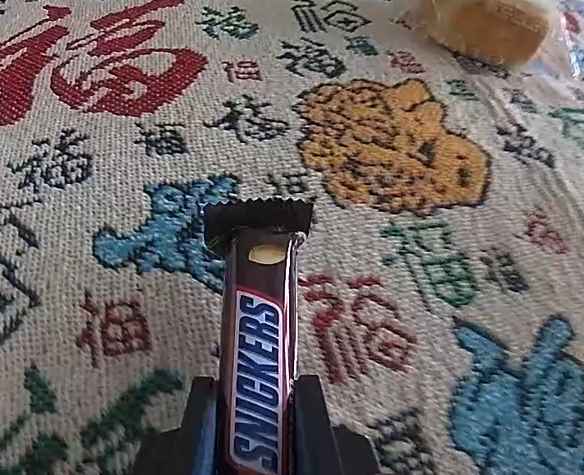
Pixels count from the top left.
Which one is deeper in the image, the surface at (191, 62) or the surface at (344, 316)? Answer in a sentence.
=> The farther one is the surface at (191, 62).
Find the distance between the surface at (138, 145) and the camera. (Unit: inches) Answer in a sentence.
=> It's roughly 7.4 inches from the lens.
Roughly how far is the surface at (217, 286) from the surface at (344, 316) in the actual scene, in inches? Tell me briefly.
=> Straight line: 1.6 inches.
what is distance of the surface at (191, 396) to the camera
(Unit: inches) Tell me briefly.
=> 4.0 inches, roughly.
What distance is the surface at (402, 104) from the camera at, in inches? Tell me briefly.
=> 9.4 inches from the camera.
